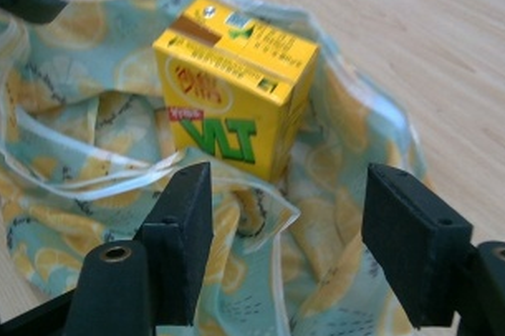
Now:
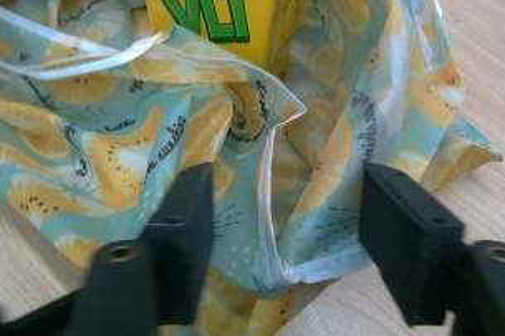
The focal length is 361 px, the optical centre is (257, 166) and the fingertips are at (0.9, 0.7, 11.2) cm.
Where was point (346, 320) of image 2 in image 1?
out of view
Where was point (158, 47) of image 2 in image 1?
[176, 165]
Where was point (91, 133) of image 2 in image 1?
[123, 235]
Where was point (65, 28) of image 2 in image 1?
[100, 133]
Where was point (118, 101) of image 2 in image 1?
[143, 206]
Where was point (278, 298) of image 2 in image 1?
out of view
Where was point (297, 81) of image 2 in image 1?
[296, 181]
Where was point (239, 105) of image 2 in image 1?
[241, 206]
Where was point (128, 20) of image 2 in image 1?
[152, 122]
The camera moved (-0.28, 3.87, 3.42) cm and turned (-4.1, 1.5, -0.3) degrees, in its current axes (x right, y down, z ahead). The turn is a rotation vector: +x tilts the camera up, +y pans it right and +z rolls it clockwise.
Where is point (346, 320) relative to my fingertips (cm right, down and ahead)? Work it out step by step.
Match in image 1: out of view, so can't triangulate
Estimated depth ≈ 15.8 cm
Right of the camera = (x − centre x) × depth ÷ focal length = (346 − 257) × 15.8 ÷ 361 = 3.9 cm
Down from the camera = (y − centre y) × depth ÷ focal length = (320 − 166) × 15.8 ÷ 361 = 6.7 cm
Offset = (right, down, depth) − fingertips = (3.9, 6.7, 15.8) − (0.9, 0.7, 11.2) = (3.0, 6.0, 4.6) cm
Would closing now pinch that exact spot? no
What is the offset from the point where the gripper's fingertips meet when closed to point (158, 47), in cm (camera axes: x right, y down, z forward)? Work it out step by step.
Match in image 1: (176, 165)
Lens distortion: small
With the camera's turn undone = (176, 165) rotated by (4.1, -1.5, 0.3) degrees = (166, 139)
Shift in y = 139 − 47 = 92 px
Pixels from centre = 139 − 166 = -27 px
Depth = (focal length × move down − pixels from centre × move ahead) ÷ shift = (361 × 3.87 − (-27) × 3.42) ÷ 92 = (1397.07 − (-92.34)) ÷ 92 = 1489.41 ÷ 92 = 16.2 cm
Right of the camera = (x − centre x) × depth ÷ focal length = (158 − 257) × 16.2 ÷ 361 = -4.4 cm
Down from the camera = (y − centre y) × depth ÷ focal length = (47 − 166) × 16.2 ÷ 361 = -5.3 cm
Offset = (right, down, depth) − fingertips = (-4.4, -5.3, 16.2) − (0.9, 0.7, 11.2) = (-5.3, -6.0, 5.0) cm
Would closing now pinch that exact spot? no
